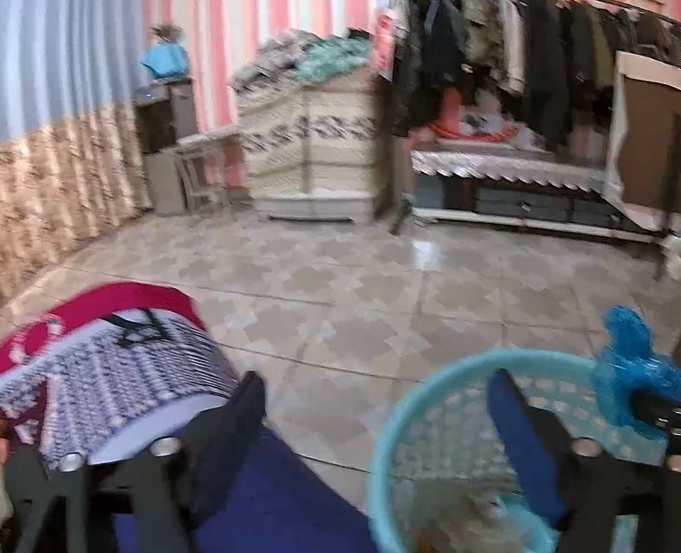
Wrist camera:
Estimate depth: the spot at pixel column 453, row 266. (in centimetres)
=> 145.9 centimetres
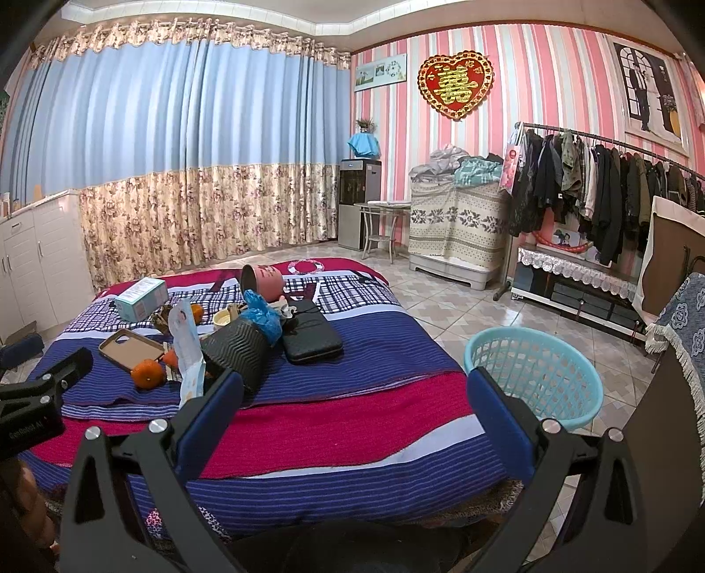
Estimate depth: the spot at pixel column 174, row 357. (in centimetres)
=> 28.7 centimetres
